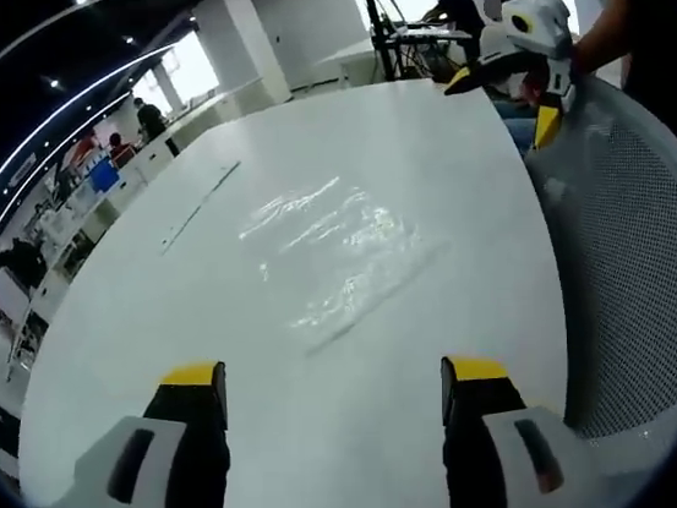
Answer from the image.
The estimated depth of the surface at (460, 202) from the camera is 280 mm.
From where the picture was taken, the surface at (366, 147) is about 432 mm away.
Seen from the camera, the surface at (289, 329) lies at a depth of 240 mm.
